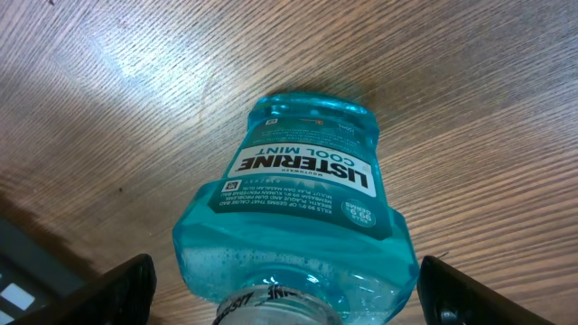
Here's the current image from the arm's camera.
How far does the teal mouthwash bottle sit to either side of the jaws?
2 mm right
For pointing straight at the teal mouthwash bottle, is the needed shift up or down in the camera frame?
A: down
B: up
B
